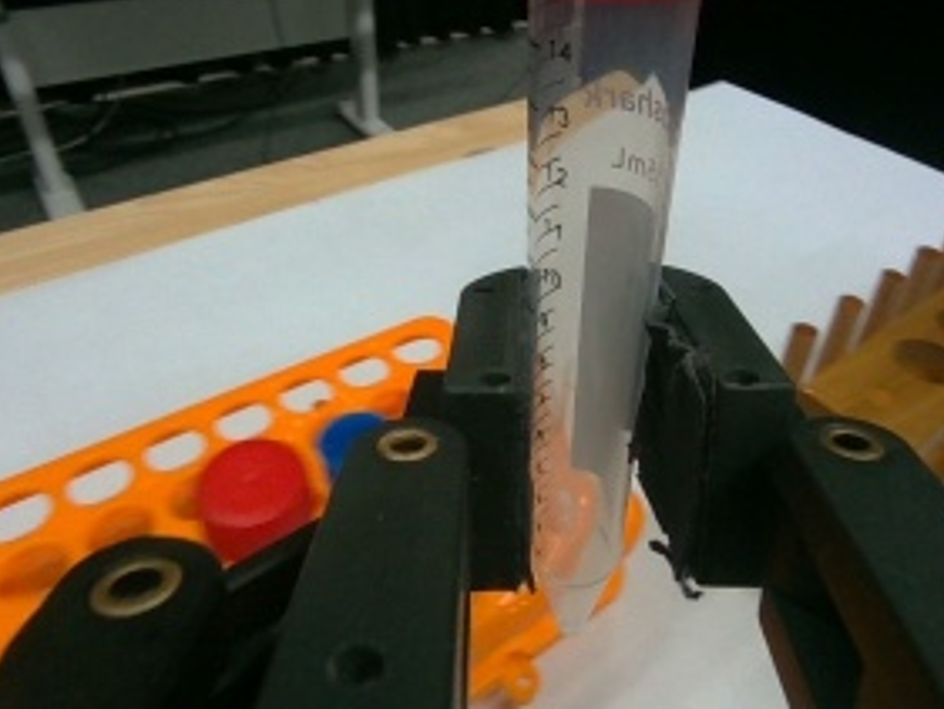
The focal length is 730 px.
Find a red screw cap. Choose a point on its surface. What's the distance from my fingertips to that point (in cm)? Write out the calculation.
Where the fingertips would meet: pixel (579, 355), depth ≈ 11.4 cm
Red screw cap: pixel (253, 492), depth ≈ 21.3 cm
Ahead = object depth − fingertip depth = 21.3 − 11.4 = 9.9 cm
Right of the fingertips ≈ -8.7 cm
Down from the fingertips ≈ 4.7 cm
Total distance = √(ahead² + right² + down²) = √(9.9² + (-8.7)² + 4.7²) = 14.0 cm
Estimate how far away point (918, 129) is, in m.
1.026
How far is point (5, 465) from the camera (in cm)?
28.0
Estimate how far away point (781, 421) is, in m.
0.070
